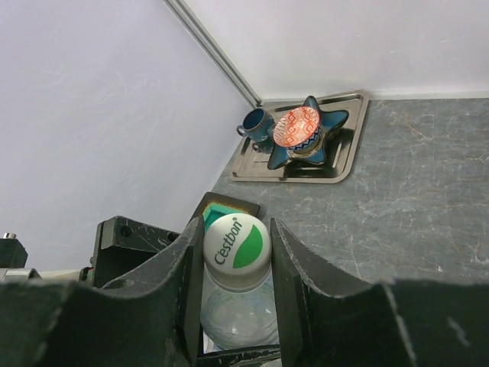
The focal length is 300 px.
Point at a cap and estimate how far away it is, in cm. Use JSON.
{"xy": [237, 240], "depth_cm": 12.9}
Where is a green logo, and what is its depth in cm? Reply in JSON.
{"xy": [248, 251], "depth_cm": 12.7}
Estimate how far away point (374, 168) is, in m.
0.592
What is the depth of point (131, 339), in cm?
5.4
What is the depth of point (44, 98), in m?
0.617
